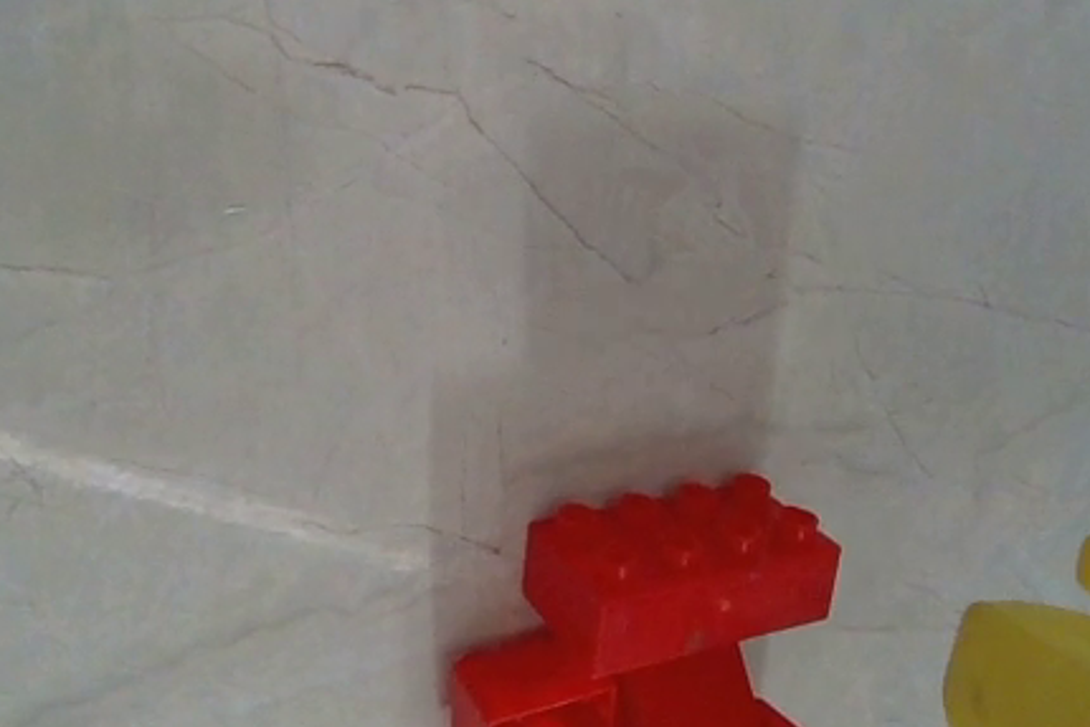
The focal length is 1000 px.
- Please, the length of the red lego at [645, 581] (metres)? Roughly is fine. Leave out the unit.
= 0.07
